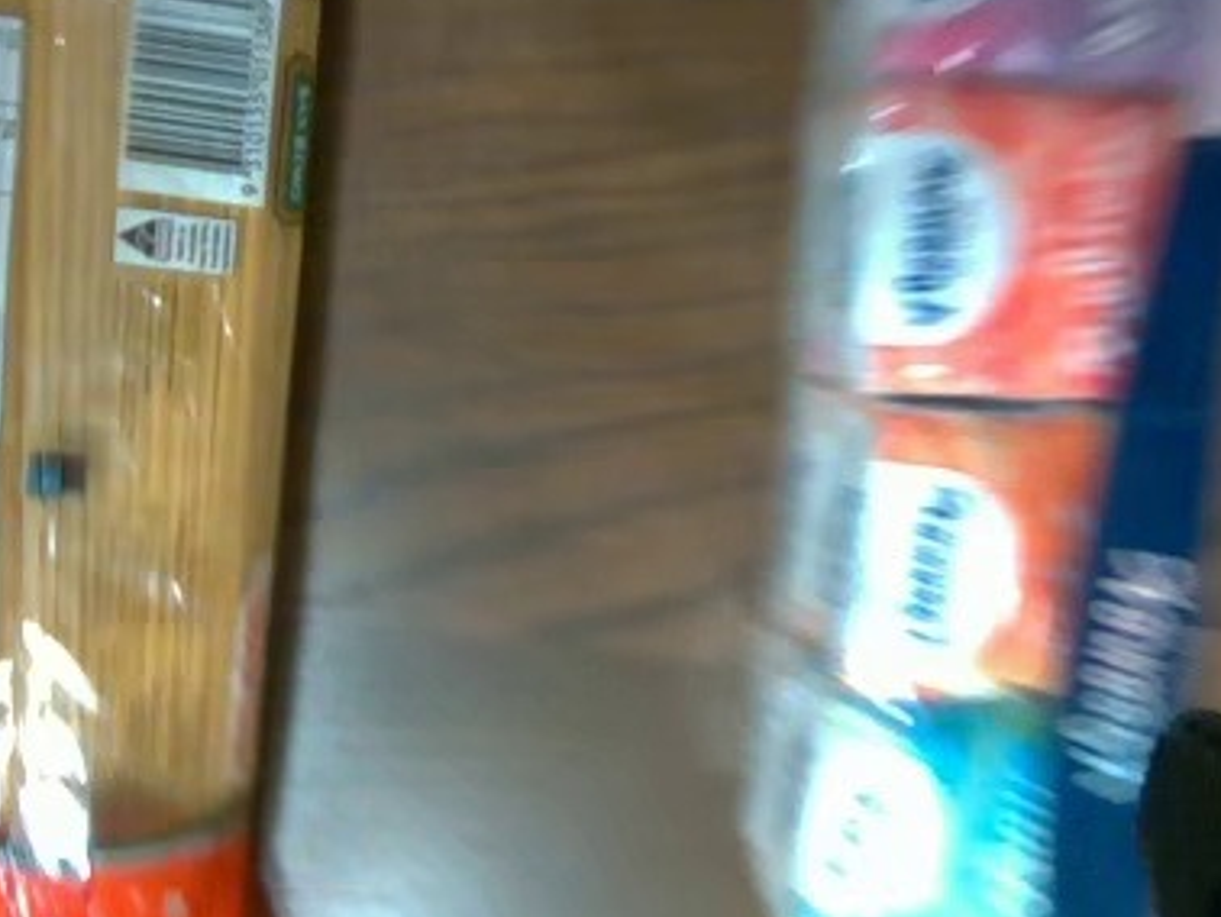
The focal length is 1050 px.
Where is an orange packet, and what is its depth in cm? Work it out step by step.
Position in the image: (993, 192)
Edges: (979, 396), (995, 89)
Apparent size = sqrt((995 - 979)**2 + (396 - 89)**2) = 307 px
True size ~ 5.1 cm
Depth = focal length * true size / apparent size = 1050 * 5.1 / 307 = 17.4 cm
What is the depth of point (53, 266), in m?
0.199
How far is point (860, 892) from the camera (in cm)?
19.3
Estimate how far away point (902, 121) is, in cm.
17.4
